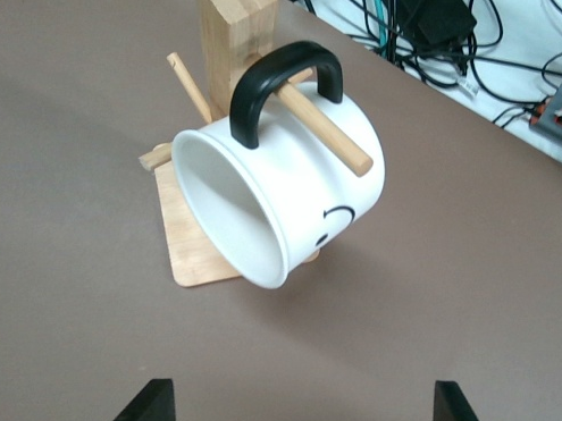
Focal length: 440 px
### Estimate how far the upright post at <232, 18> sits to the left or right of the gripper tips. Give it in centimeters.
2.9 cm to the left to line up with the upright post at <232, 18>.

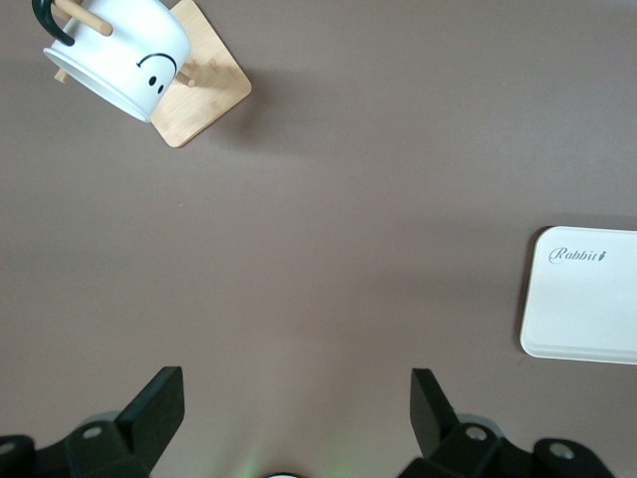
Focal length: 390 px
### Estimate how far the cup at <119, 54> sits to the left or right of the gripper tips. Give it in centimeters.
15.5 cm to the left to line up with the cup at <119, 54>.

